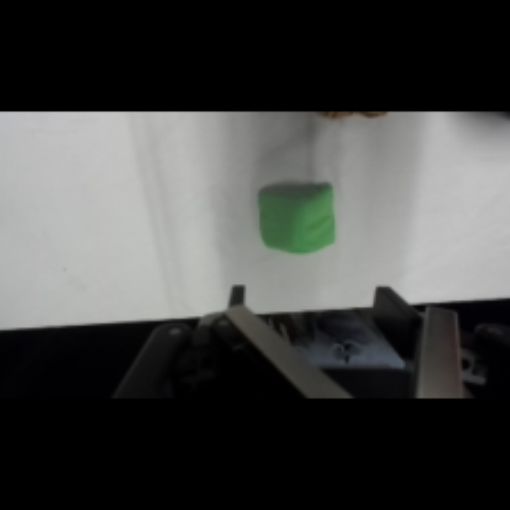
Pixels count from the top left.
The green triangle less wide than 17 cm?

Yes

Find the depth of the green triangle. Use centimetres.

33.8

